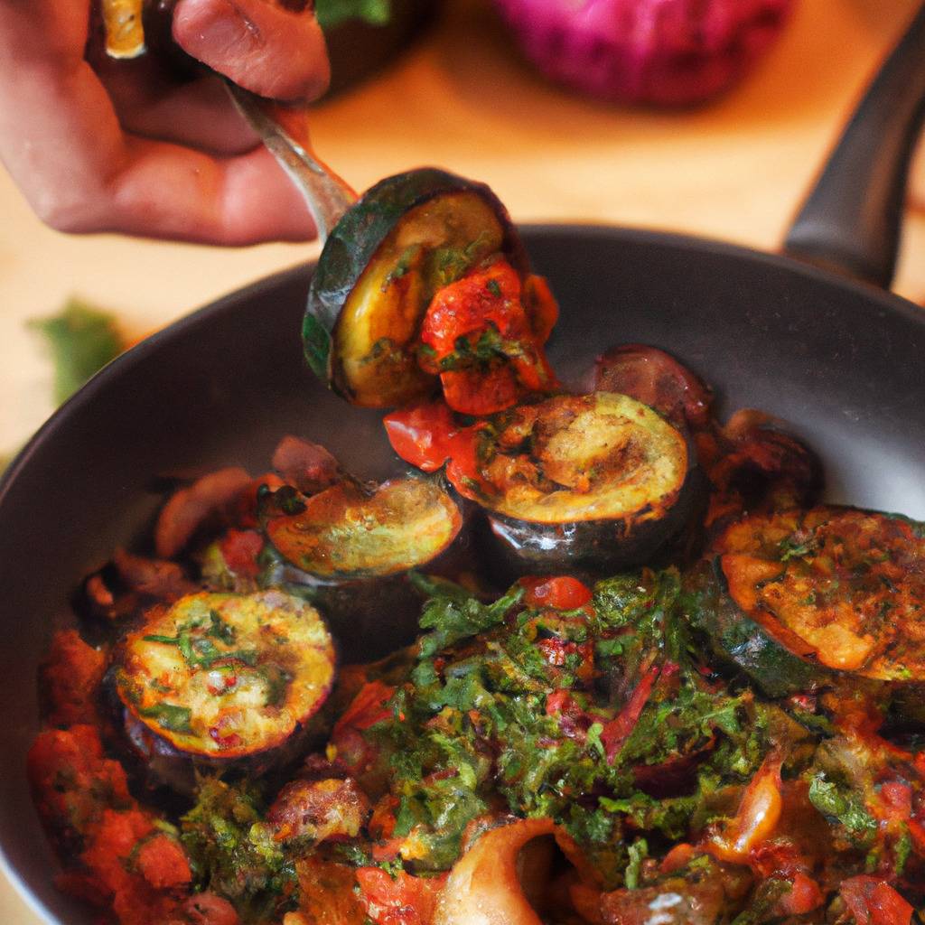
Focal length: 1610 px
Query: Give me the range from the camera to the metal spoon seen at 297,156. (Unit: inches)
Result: Roughly 13.7 in.
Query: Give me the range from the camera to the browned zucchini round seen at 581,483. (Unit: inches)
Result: Roughly 14.0 in.
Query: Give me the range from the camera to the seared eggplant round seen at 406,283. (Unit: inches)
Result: Roughly 13.0 in.
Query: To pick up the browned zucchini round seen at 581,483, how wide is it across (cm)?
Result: Roughly 5.2 cm.
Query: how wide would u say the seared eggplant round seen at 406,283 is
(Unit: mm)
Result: Roughly 50 mm.
